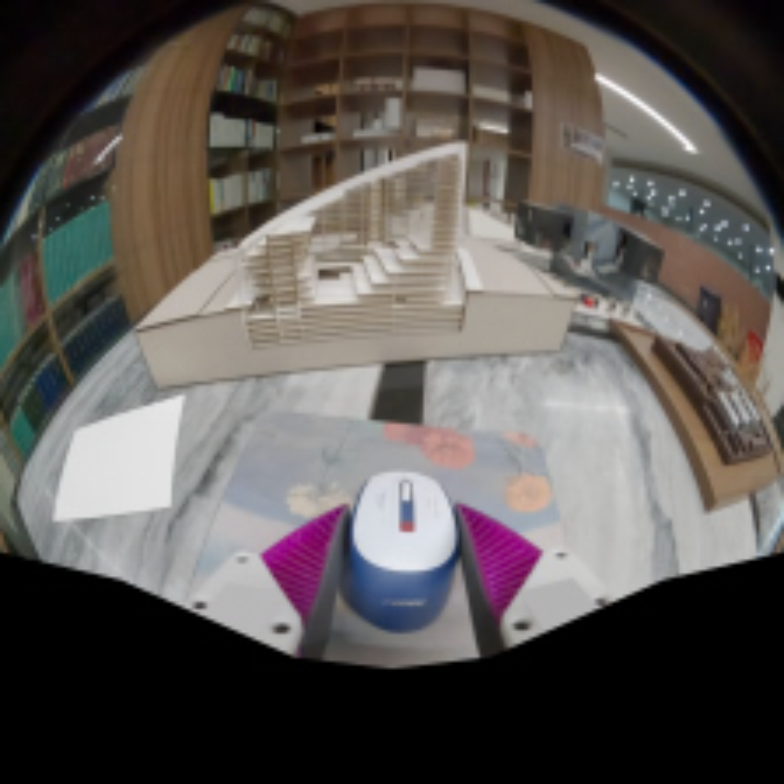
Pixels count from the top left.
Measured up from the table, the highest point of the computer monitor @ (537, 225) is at 18.6 cm.
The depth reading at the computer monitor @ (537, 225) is 52.4 cm.
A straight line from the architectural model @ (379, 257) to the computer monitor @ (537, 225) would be 42.6 cm long.
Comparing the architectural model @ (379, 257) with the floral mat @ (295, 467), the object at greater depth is the architectural model.
